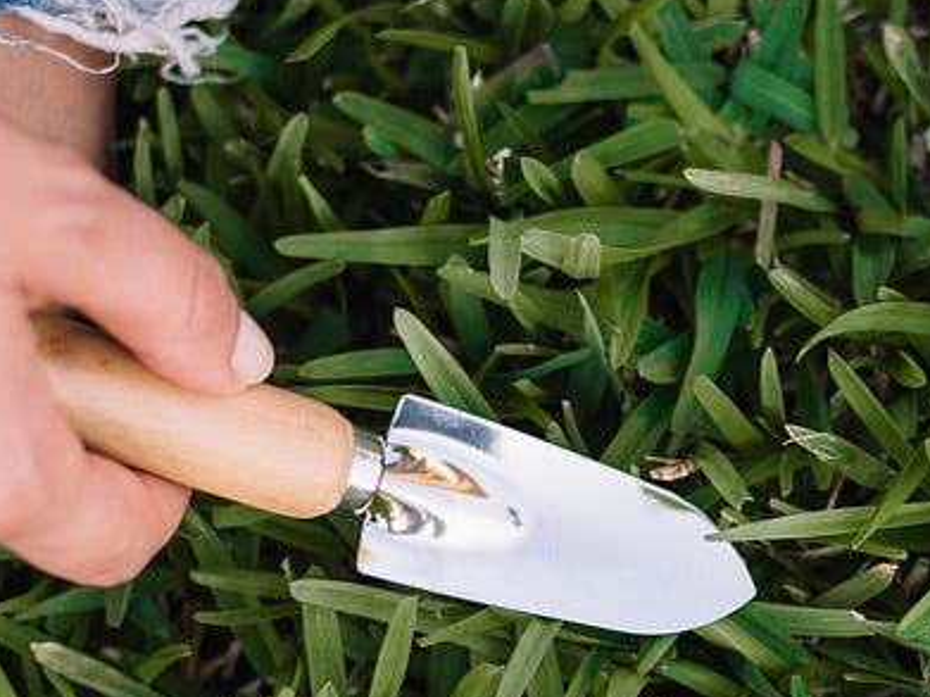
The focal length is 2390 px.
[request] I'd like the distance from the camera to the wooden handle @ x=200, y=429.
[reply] 49.8 centimetres.
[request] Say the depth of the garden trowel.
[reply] 53.4 centimetres.
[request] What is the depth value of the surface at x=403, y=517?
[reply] 53.7 centimetres.
